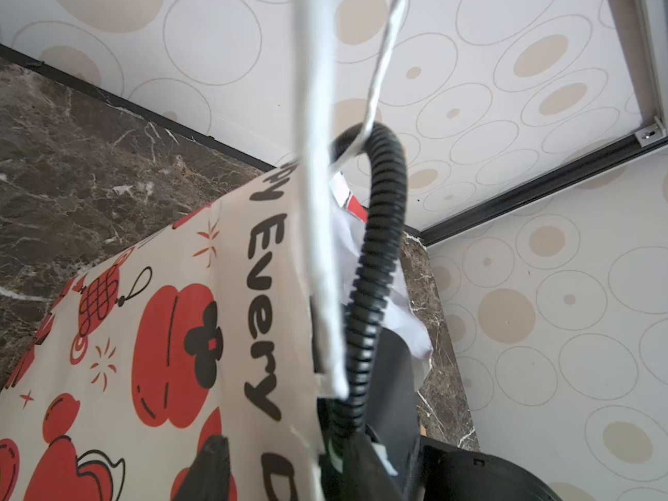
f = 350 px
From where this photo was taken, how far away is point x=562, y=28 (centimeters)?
Approx. 45.6 centimeters.
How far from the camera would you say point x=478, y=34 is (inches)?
Approx. 17.3 inches.
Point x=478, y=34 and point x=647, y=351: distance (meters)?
Approx. 0.552 meters.
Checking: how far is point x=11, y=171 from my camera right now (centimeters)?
Approx. 25.5 centimeters.
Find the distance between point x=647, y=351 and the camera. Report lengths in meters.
Approx. 0.639 meters.
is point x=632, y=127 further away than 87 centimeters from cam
No.
